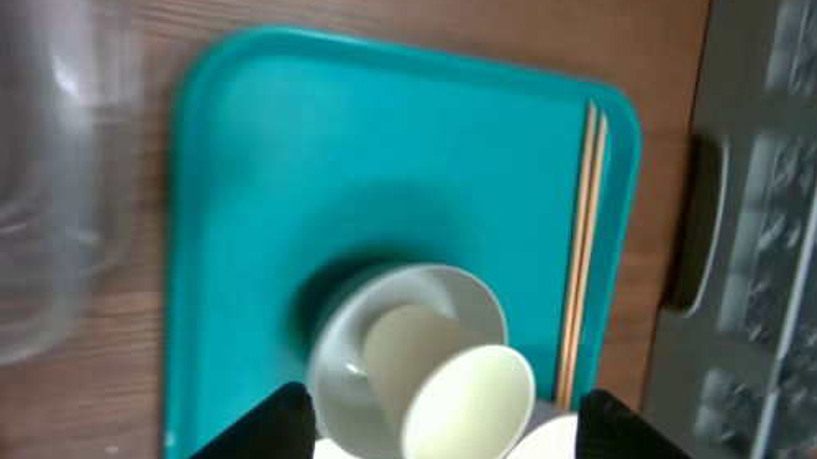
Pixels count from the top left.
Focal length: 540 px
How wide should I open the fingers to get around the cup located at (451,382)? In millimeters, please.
Around 67 mm across.
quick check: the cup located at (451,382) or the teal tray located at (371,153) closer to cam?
It's the cup.
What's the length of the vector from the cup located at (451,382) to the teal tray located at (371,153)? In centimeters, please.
The distance is about 13.4 cm.
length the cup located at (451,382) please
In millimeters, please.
About 96 mm, I think.
